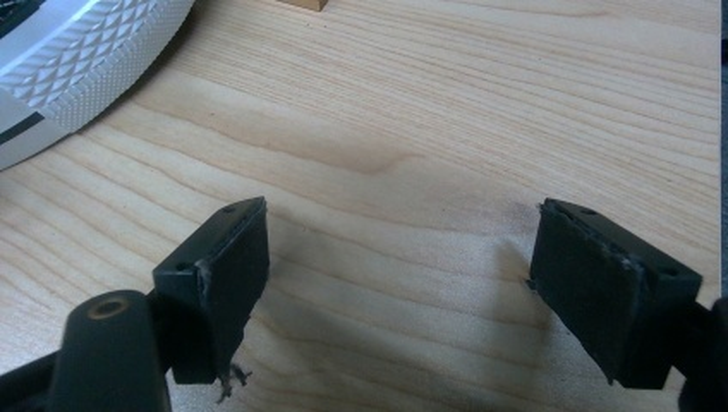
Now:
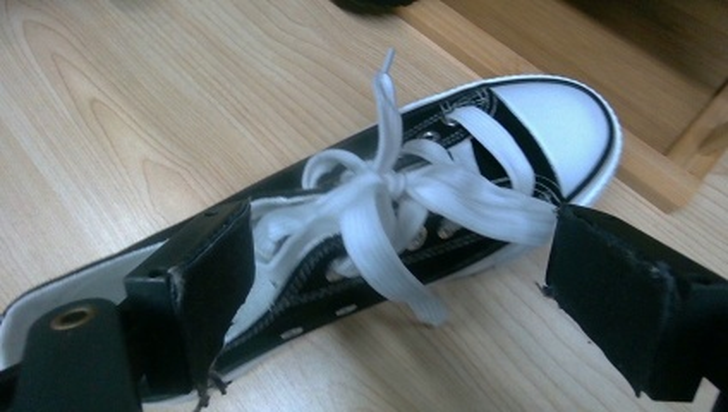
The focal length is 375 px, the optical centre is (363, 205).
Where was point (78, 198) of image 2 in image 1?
out of view
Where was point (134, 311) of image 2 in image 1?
on the gripper
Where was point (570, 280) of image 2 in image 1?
on the gripper
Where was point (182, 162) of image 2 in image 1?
out of view
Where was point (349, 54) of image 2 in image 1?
out of view
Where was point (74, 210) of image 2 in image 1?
out of view
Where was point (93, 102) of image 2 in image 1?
out of view
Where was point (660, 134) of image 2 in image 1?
out of view
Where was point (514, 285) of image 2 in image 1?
[120, 145]
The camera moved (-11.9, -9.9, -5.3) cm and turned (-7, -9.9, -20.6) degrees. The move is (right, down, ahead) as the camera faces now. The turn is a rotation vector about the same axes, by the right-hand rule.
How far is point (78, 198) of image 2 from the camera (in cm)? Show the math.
Match in image 1: out of view, so can't triangulate
Estimated depth ≈ 20.7 cm
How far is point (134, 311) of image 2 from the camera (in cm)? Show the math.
Match in image 1: it moves with the camera, so can't triangulate
Estimated depth ≈ 6.4 cm
